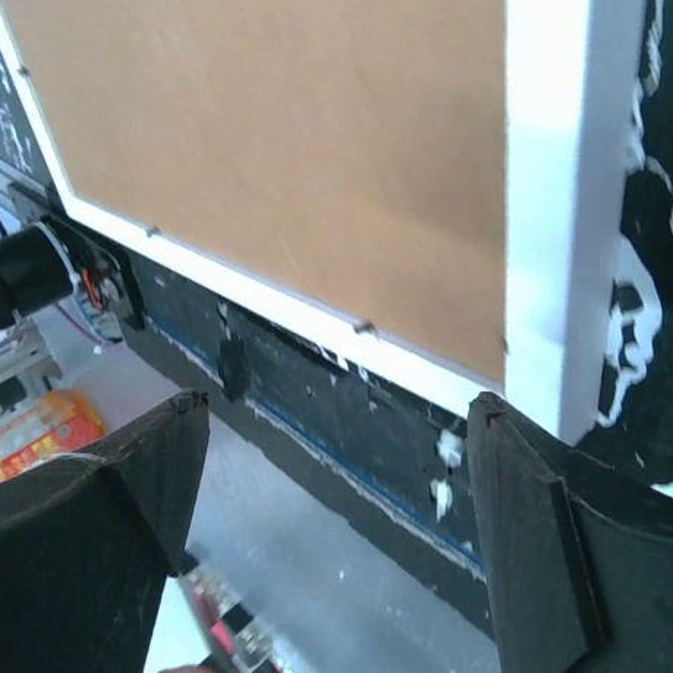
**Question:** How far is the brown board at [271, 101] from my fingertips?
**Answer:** approx. 11.1 centimeters

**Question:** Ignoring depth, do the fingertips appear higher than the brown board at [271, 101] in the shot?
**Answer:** no

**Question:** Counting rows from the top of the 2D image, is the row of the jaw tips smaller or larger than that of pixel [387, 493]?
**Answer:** smaller

